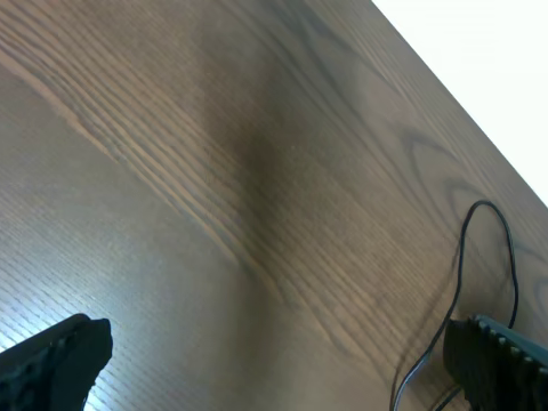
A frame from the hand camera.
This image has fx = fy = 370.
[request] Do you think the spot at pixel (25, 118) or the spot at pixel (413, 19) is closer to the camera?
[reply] spot at pixel (25, 118)
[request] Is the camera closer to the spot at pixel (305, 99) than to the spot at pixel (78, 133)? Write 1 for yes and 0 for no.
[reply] 0
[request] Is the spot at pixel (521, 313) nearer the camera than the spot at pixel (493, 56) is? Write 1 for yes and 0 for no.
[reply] 0
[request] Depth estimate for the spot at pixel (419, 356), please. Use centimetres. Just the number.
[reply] 44.0
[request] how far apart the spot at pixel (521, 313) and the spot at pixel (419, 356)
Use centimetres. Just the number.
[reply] 18.0
